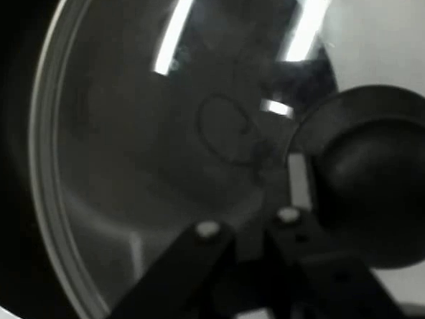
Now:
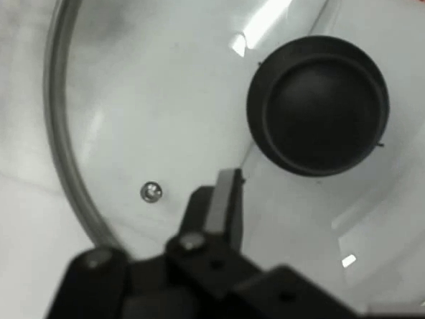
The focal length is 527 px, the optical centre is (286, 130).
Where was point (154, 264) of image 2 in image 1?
on the gripper
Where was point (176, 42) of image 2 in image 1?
out of view
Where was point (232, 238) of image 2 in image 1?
on the gripper
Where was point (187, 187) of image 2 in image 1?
out of view
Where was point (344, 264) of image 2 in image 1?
out of view
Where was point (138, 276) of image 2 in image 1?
on the gripper
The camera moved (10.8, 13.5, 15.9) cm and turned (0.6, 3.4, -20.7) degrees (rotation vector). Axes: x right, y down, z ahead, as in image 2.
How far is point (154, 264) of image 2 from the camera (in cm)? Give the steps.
Same point in image 1: it moves with the camera, so can't triangulate
Estimated depth ~ 11.5 cm
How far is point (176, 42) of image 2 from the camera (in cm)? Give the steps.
Same point in image 1: out of view, so can't triangulate
Estimated depth ~ 24.9 cm
